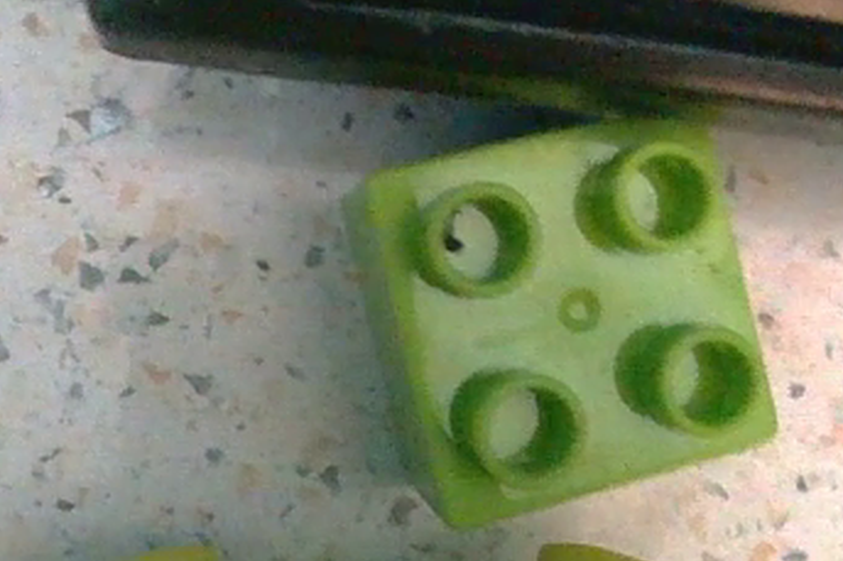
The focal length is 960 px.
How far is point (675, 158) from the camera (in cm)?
8.1
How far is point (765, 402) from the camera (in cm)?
8.4
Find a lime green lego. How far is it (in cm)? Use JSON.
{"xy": [557, 307], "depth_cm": 8.2}
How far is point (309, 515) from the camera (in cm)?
9.8
